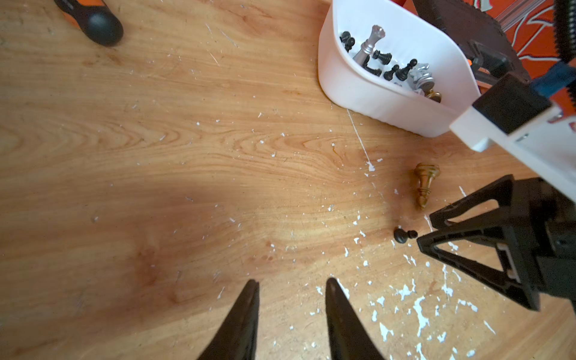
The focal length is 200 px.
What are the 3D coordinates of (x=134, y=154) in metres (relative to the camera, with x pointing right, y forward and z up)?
(-0.130, 0.168, 0.015)

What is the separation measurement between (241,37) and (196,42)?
0.056 m

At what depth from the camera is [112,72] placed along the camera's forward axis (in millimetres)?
184

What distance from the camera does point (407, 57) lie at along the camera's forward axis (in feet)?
1.151

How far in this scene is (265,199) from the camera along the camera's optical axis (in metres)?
0.194

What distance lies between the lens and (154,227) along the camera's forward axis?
0.155 m

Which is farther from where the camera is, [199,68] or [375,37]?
[375,37]

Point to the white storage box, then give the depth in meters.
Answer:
(373,97), 0.243 meters

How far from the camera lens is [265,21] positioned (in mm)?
281

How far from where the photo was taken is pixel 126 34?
0.201 m

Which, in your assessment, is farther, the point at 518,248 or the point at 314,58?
the point at 314,58

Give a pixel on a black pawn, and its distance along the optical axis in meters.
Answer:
[403, 235], 0.229 meters

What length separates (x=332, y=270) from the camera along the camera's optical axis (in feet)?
0.635

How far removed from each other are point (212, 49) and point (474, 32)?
0.503 metres

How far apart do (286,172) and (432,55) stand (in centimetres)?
33.4

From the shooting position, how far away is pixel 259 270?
0.561 feet

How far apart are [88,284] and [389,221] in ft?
0.890

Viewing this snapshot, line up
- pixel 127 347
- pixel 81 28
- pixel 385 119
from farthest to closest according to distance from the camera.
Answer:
pixel 385 119, pixel 81 28, pixel 127 347

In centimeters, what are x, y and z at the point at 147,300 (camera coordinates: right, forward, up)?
(-10.0, 14.0, -8.2)
